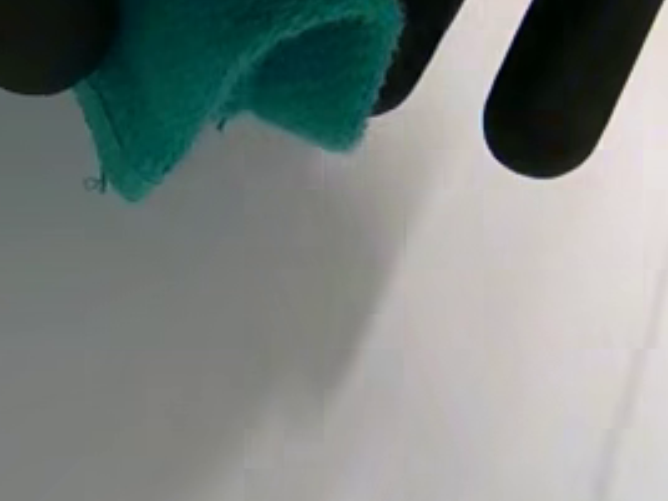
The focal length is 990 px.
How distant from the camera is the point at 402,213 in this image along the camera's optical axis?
0.739 feet

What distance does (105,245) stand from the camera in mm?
177

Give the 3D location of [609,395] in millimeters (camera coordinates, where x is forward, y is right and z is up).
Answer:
(245, 64, -33)

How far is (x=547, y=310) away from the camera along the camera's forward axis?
242 mm

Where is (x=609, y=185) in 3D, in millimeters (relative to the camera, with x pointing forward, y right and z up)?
(273, 74, 18)

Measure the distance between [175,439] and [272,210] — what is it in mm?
53

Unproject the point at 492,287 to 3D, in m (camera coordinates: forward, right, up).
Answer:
(0.234, 0.036, -0.008)

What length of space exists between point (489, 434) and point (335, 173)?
64 mm

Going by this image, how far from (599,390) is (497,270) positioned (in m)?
0.037

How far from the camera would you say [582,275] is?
0.254 m

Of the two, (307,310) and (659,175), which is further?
(659,175)

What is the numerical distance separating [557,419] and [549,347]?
1.7cm

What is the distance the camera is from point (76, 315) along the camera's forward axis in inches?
6.68

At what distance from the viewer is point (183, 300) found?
184mm

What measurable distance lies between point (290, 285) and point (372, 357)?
2.3 cm

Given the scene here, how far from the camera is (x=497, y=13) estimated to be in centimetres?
27.7

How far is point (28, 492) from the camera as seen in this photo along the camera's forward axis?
0.156m

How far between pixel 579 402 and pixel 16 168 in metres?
0.140

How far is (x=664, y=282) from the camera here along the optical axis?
10.74 inches
